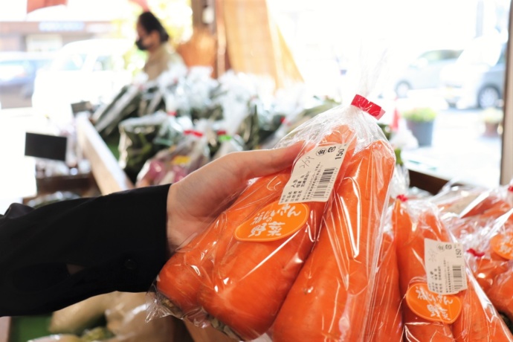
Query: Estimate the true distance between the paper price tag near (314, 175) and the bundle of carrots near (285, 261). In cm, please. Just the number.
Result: 6.8
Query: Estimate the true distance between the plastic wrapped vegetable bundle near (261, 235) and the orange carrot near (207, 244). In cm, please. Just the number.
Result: 6.1
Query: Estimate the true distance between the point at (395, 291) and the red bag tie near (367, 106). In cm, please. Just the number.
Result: 15.4
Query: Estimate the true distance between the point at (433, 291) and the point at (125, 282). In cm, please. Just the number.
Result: 26.5
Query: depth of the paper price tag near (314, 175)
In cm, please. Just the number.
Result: 56.8
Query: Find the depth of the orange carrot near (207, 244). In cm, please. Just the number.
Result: 59.8
